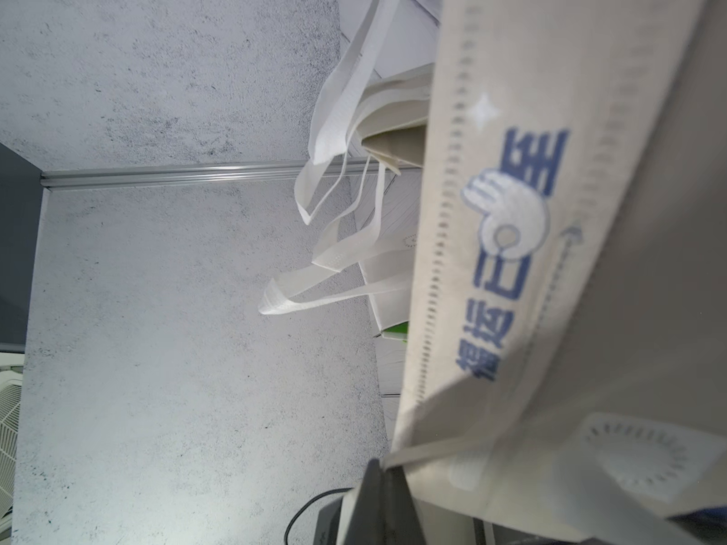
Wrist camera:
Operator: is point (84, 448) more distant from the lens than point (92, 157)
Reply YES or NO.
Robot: NO.
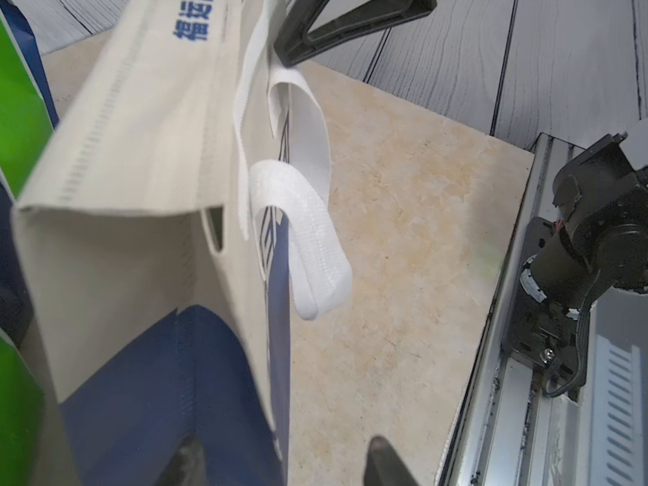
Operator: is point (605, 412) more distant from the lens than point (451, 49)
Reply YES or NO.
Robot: NO.
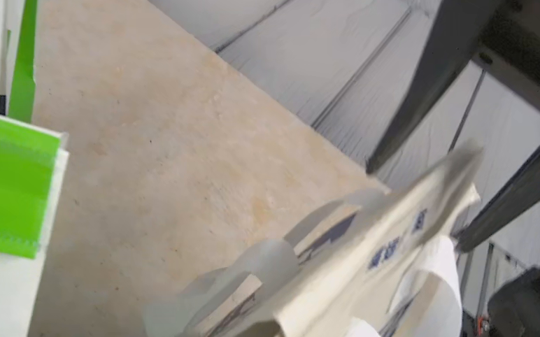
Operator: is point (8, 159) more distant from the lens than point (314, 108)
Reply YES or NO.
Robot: NO.
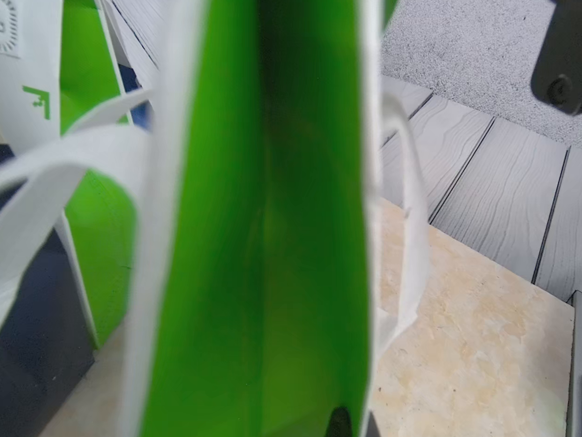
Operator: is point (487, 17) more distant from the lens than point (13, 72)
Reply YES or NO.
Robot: YES.
